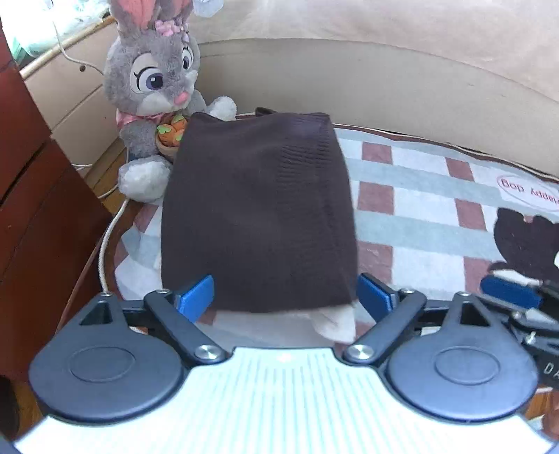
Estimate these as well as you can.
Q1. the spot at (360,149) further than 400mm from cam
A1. Yes.

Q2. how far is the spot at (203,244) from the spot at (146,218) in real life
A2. About 222mm apart.

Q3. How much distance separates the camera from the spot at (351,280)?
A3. Maybe 285mm.

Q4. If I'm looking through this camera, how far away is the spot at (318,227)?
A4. The depth is 301mm.

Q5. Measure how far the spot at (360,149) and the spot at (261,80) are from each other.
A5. roughly 276mm

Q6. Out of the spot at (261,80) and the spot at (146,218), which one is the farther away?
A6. The spot at (261,80), by depth.

